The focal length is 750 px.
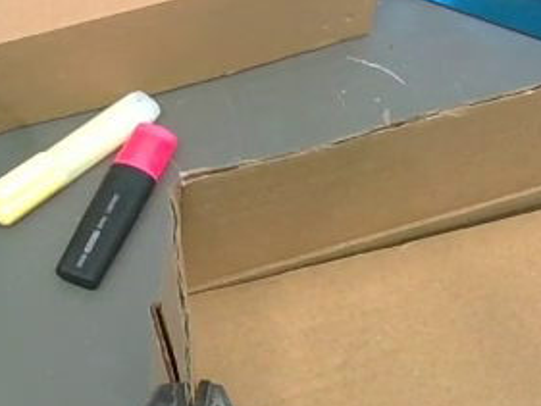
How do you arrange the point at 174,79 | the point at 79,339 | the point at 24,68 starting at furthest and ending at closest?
the point at 174,79 > the point at 24,68 > the point at 79,339

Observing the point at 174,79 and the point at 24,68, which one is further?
the point at 174,79

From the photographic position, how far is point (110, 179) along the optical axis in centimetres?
40.8

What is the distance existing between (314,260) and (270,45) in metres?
0.320

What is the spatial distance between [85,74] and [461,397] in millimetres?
326

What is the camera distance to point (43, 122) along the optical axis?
0.446 meters

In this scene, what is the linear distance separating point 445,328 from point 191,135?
11.56 inches

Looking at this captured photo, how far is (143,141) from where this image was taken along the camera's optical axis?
42.5cm

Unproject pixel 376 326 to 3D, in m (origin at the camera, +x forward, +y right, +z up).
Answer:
(0.182, 0.025, -0.030)

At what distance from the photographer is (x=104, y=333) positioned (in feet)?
1.201

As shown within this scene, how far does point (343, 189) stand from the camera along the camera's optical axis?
0.563 ft

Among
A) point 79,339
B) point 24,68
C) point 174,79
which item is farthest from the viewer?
point 174,79

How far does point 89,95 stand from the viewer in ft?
1.469

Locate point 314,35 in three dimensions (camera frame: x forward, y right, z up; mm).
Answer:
(501, 26, 104)

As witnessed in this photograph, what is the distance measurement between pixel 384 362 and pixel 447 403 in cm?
1.7

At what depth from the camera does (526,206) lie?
20.7 cm

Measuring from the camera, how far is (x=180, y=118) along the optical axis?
46.1cm

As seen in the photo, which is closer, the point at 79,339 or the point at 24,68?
the point at 79,339

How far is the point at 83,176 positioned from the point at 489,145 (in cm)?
28.9

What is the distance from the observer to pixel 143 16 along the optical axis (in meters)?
0.429

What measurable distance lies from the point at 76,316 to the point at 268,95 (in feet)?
0.627

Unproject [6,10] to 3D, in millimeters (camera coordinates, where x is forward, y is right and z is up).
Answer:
(414, -145, 105)
